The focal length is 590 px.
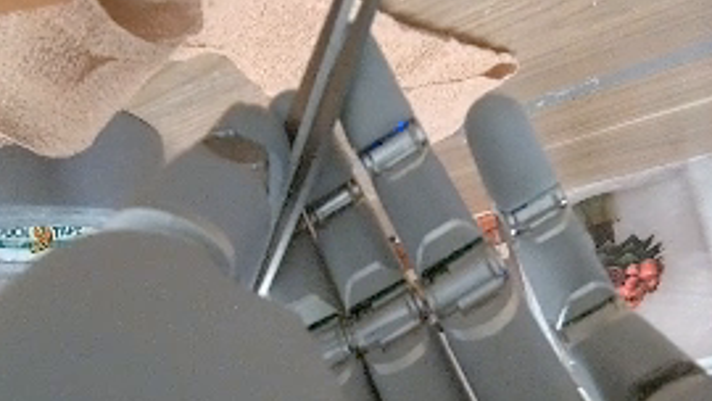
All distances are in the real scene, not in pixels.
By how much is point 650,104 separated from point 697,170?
20.5 centimetres

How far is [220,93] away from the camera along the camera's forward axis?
31.1 cm

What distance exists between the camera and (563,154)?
1.627 feet

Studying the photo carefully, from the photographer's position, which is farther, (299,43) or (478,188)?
(478,188)

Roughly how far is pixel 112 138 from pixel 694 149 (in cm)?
49.3

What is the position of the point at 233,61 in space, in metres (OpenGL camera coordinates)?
(-0.053, 0.053, -0.273)

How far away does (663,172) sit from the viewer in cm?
58.4

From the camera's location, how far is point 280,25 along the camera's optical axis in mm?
252

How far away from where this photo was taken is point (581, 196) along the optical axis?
0.610 meters

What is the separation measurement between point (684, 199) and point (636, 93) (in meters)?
0.228

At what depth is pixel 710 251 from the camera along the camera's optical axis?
551 mm

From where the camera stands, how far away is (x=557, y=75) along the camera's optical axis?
1.153ft

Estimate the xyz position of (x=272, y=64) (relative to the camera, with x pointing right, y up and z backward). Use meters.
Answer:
(-0.036, 0.053, -0.277)

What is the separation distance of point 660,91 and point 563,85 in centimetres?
8.4

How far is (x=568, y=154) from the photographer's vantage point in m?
0.498

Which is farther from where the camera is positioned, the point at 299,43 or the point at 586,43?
the point at 586,43
